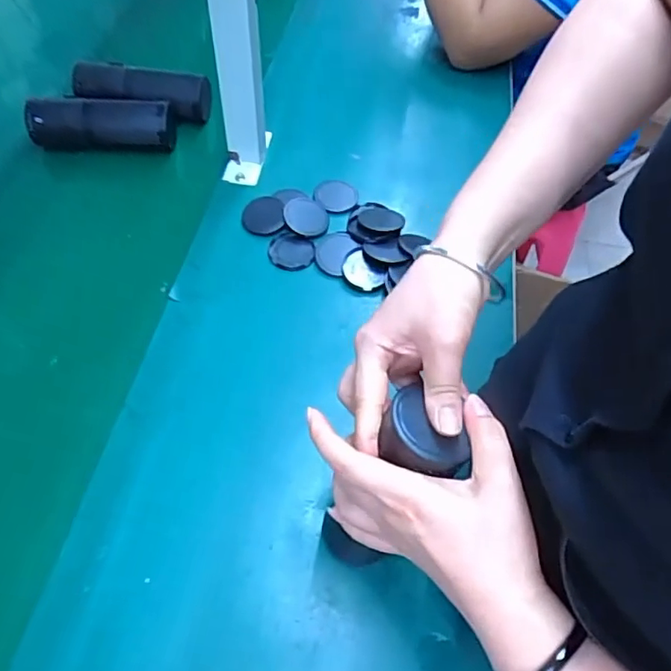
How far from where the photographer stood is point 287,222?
0.608m

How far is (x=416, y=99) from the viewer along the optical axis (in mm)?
805

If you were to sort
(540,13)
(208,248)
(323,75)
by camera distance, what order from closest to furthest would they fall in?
(208,248)
(540,13)
(323,75)

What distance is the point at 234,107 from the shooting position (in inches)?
24.53

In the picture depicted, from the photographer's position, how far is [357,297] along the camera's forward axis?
1.857 ft

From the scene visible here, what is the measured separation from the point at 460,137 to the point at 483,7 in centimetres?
16.6

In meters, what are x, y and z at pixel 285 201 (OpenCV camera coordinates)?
(-0.057, -0.151, 0.620)

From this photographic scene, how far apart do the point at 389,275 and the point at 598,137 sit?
26.6cm

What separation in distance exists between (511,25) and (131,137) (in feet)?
1.706

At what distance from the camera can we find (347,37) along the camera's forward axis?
32.00 inches

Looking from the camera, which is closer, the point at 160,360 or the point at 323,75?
the point at 160,360

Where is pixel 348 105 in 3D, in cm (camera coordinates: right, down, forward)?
(2.0, -34.7, 83.3)

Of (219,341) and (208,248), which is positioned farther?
(208,248)

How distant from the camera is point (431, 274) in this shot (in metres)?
0.321

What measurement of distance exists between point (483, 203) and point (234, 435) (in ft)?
0.976

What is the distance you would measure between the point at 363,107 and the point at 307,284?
385mm

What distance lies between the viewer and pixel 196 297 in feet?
1.859

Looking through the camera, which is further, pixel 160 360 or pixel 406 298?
pixel 160 360

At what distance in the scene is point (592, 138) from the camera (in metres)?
0.326

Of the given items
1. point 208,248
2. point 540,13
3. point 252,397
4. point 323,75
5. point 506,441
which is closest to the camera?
point 506,441

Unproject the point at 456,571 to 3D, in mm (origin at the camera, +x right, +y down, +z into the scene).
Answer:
(62, 121, 284)

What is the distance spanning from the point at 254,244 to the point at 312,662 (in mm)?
399

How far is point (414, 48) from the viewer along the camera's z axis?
2.769 ft
